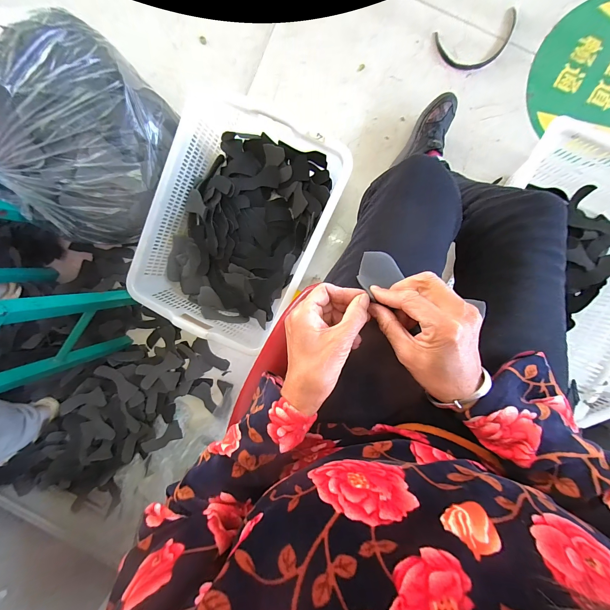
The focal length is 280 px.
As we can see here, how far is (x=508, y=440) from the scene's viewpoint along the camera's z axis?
0.24 metres

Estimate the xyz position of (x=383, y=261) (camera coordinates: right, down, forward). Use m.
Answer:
(0.082, -0.045, 0.295)

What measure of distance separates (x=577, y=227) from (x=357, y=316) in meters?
0.77

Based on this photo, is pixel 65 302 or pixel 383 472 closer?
pixel 383 472

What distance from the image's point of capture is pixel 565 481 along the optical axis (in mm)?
235

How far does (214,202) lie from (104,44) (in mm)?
386

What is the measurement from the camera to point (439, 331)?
0.23 meters

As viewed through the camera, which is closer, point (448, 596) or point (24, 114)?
point (448, 596)

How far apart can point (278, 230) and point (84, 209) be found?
18.07 inches

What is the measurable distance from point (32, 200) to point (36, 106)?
0.20 metres

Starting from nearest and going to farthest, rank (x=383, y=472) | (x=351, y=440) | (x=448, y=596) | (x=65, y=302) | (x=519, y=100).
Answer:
(x=448, y=596) < (x=383, y=472) < (x=351, y=440) < (x=65, y=302) < (x=519, y=100)

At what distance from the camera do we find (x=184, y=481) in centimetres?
26.6

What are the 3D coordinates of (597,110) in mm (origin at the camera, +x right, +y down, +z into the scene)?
(715, -474, 710)

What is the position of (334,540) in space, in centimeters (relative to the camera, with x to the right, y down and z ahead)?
(1.7, 14.2, 16.4)

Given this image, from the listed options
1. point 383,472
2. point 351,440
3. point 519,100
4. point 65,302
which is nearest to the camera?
point 383,472

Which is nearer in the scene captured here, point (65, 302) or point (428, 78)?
point (65, 302)

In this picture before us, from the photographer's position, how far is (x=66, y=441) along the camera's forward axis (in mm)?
815

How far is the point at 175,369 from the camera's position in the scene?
88.5 centimetres

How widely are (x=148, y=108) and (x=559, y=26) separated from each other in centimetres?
98.6

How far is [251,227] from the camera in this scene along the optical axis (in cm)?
73.3

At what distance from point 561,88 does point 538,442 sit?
918 mm

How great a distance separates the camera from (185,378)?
86.8 cm

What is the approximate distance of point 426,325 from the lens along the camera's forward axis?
0.769 feet
